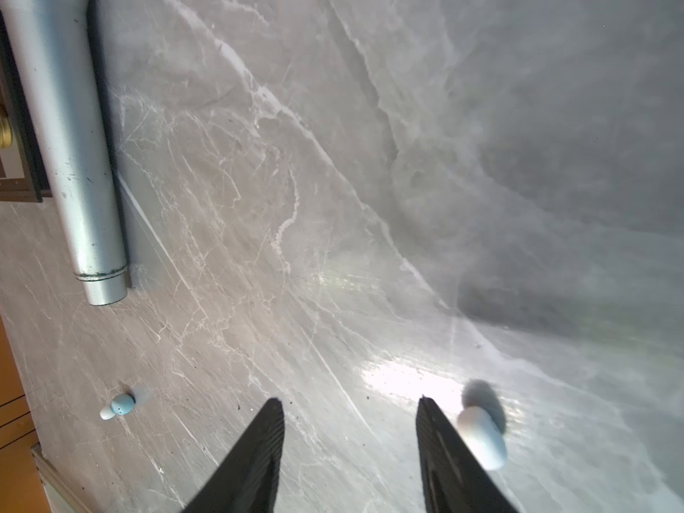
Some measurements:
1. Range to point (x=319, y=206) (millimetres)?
135 mm
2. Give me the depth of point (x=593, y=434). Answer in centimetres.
10.2 cm
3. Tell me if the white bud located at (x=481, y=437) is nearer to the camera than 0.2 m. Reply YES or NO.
YES
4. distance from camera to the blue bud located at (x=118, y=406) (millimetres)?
276 mm
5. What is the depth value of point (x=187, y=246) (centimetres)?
19.0 cm
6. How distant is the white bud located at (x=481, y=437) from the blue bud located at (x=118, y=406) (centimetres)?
31.4 cm
